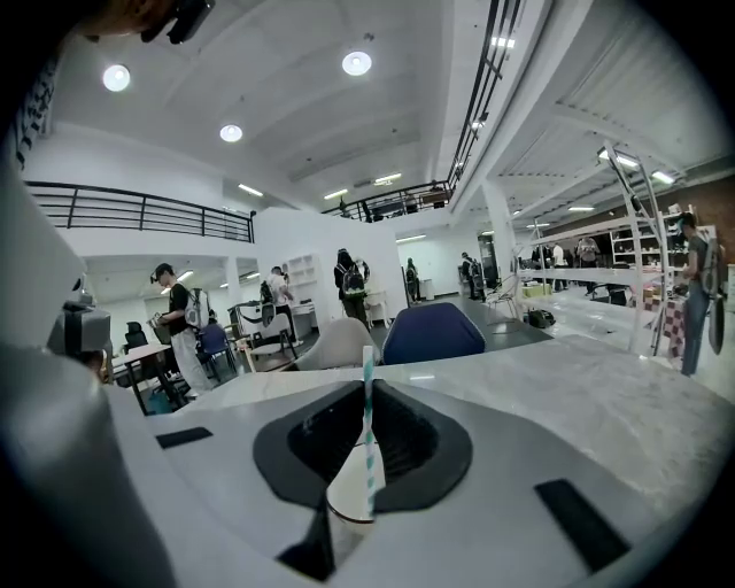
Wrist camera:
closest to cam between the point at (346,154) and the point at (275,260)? the point at (275,260)
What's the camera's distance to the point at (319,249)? 3.98 m
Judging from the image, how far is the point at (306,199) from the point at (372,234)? 5.37 m
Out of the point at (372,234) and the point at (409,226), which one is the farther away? the point at (409,226)
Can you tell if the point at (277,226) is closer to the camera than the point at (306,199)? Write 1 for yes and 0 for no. 1
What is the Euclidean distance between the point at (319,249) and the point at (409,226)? 2.67 m
